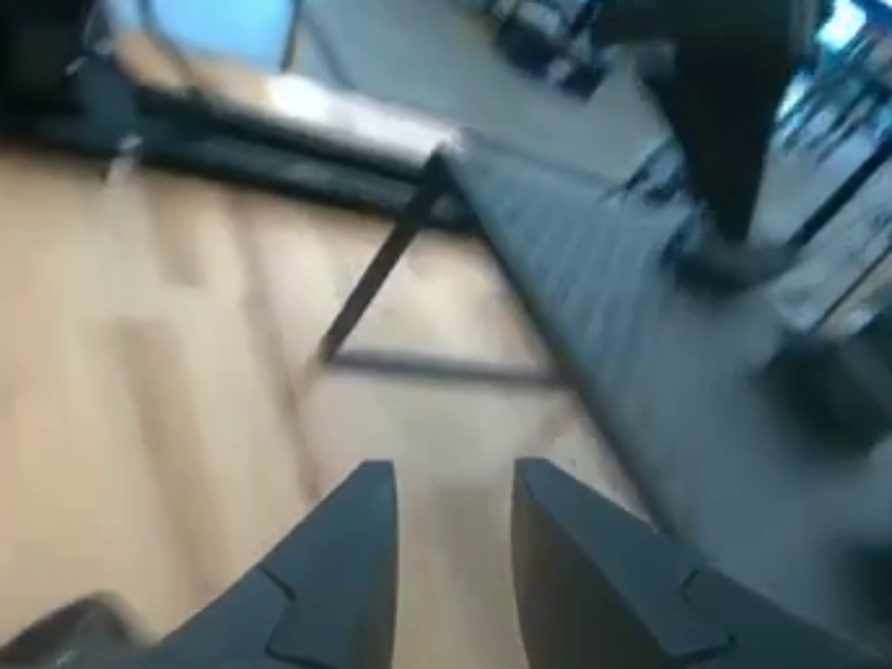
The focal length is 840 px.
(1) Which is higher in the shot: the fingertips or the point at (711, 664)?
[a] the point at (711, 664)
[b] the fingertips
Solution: b
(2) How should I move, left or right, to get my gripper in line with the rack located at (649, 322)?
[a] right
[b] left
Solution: a
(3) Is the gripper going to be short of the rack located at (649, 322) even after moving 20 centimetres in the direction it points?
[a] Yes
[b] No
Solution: a
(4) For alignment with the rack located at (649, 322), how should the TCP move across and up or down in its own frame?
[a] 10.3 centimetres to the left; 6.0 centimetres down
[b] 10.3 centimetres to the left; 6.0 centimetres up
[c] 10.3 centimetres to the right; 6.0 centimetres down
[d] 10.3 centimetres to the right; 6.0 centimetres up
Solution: c
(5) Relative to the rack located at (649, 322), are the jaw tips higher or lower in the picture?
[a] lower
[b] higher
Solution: a
